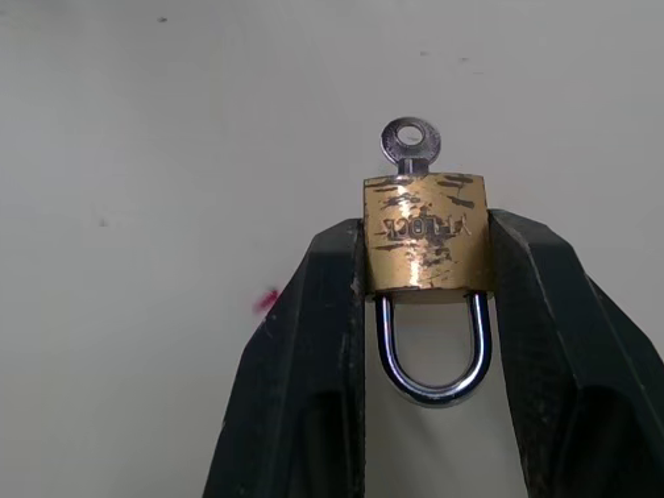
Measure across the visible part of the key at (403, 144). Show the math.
Physical size ~ 1.2 cm
Opposite edges: (381, 144), (440, 144)
Size in the image = 440 - 381 = 59 px
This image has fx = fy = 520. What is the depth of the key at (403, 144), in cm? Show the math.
Distance from the camera = focal length * physical size / size in the image = 520 * 1.2 / 59 = 10.6 cm
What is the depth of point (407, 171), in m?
0.103
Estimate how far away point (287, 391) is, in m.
0.061
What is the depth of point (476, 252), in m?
0.092
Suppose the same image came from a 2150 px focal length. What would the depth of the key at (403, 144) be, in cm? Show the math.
Distance from the camera = focal length * physical size / size in the image = 2150 * 1.2 / 59 = 43.7 cm
